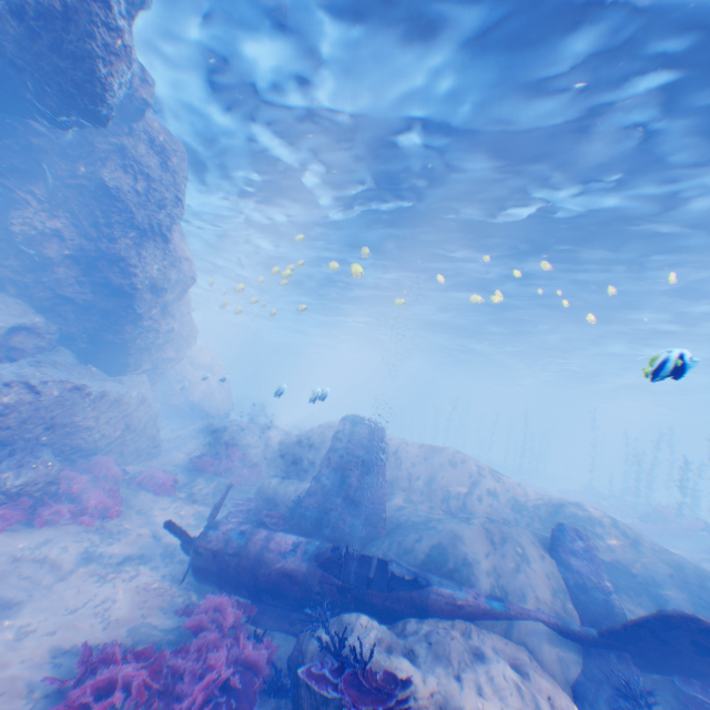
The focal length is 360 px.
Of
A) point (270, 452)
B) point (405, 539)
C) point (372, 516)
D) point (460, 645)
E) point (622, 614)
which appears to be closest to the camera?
point (460, 645)

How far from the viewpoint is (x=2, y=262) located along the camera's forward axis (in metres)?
11.9

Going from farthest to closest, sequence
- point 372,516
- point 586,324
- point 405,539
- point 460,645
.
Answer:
1. point 586,324
2. point 372,516
3. point 405,539
4. point 460,645

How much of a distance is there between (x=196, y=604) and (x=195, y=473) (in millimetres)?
8404

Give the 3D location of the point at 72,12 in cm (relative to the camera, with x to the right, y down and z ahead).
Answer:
(-515, -624, 648)

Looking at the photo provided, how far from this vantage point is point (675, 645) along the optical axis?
20.8 ft

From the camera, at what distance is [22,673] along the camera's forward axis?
18.1 ft

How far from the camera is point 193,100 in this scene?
11375 millimetres

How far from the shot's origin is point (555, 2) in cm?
692

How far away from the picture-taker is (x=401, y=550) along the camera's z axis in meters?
8.98

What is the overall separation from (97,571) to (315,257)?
720 inches

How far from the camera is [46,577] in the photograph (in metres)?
7.62

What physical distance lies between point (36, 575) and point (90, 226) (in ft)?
34.5

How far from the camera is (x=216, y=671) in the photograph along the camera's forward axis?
5.78 m

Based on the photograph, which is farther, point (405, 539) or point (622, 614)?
point (405, 539)

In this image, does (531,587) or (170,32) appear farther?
(170,32)

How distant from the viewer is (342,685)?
4.85 meters

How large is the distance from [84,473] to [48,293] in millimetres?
6491

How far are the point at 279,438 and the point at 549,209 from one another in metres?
15.7

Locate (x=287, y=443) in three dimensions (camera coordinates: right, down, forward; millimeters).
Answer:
(-3282, 4313, 17359)

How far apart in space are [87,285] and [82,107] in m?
7.09

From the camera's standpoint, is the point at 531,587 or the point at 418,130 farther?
the point at 418,130

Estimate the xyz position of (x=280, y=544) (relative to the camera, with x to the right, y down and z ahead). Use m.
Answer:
(-1.75, 4.41, 8.28)
